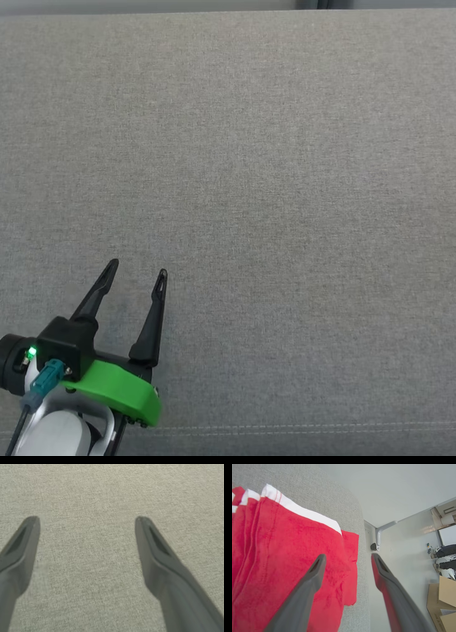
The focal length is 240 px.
What's the range from the camera to the spot at (190,527)?
=> The depth is 239 mm.
What's the range from the camera to the spot at (2,520)?
=> The depth is 206 mm.
What's the range from the camera to the spot at (195,514)?
=> The depth is 253 mm.
What's the range from the camera to the spot at (93,619)?
=> The depth is 169 mm.
What's the range from the camera to the spot at (192,504)?
=> The depth is 264 mm.
What's the range from the camera to the spot at (188,467)?
=> The depth is 319 mm.
Please report the distance between the lens and the spot at (198,478).
=> The camera is 300 mm from the spot at (198,478).
